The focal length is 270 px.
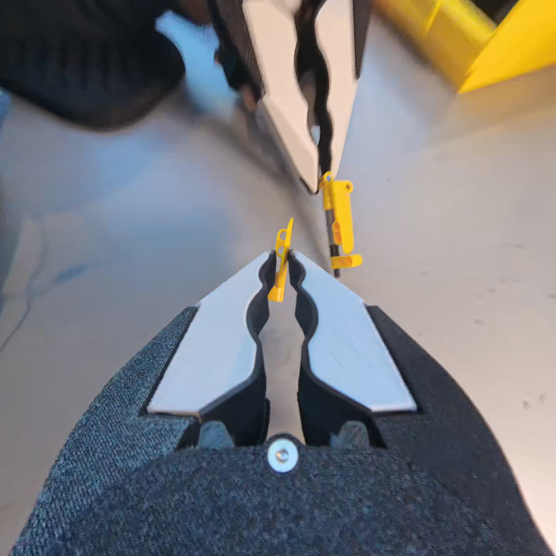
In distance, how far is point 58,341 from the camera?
173mm

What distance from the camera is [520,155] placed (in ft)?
0.78

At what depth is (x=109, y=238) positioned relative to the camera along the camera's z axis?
0.20 meters

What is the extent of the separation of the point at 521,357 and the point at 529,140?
20.7 cm

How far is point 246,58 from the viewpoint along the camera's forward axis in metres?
0.14

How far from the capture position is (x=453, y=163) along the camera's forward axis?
233 mm

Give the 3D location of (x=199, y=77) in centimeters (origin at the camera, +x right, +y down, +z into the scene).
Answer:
(-7.5, -19.3, 26.4)

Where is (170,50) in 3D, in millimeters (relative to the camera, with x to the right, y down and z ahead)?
(-99, -210, 254)

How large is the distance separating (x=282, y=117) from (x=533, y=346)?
21.9cm

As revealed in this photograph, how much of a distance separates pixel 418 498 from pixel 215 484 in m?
0.04

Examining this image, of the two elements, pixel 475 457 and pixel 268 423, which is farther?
pixel 268 423

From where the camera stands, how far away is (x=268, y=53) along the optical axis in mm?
145

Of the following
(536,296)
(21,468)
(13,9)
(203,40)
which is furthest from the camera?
(203,40)

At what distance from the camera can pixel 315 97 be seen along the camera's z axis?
0.17m

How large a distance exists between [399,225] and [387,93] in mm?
150

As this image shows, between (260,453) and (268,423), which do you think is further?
(268,423)

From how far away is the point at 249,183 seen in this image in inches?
8.68

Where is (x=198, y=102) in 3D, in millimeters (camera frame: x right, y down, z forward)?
(-73, -161, 252)

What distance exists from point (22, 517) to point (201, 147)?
0.26 metres

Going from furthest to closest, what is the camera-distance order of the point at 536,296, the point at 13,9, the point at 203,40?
the point at 203,40 → the point at 13,9 → the point at 536,296

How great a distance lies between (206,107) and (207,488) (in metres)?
0.28

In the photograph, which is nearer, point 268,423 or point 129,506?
point 129,506

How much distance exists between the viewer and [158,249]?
0.20 metres
